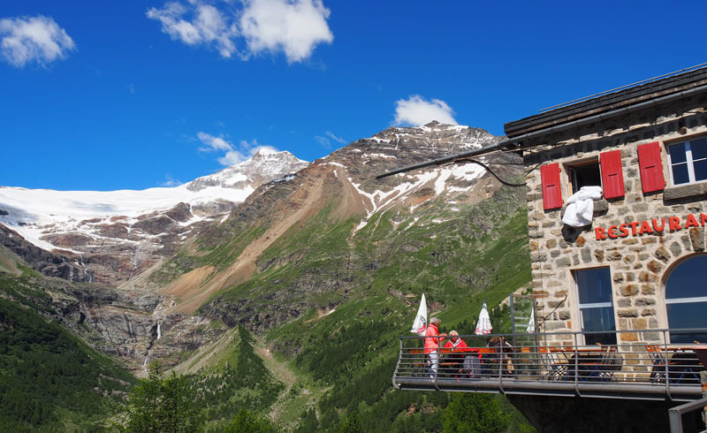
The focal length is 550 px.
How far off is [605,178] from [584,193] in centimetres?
71

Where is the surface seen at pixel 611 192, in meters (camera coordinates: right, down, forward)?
(7.54, -0.71, 16.22)

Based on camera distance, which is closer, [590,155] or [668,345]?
[668,345]

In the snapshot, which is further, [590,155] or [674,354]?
[590,155]

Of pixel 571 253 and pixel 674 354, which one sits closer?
pixel 674 354

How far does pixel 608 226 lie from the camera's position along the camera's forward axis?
16203mm

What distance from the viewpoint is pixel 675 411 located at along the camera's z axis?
8.88 metres

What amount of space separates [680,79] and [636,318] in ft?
22.0

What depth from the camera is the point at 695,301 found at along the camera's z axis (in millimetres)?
14617

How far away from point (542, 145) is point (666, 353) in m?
7.70

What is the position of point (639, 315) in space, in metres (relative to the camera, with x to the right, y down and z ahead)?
(7.85, 2.70, 15.22)

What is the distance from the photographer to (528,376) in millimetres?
14609

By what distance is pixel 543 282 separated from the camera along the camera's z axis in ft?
56.2

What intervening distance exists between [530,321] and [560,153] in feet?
17.6

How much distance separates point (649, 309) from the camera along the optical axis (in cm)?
1511

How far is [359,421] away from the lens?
250ft

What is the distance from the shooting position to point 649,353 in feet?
46.3

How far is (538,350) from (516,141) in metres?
6.66

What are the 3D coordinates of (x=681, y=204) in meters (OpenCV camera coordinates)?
(8.95, -0.33, 15.11)

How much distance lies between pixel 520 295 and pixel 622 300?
2.94m

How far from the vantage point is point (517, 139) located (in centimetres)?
1798
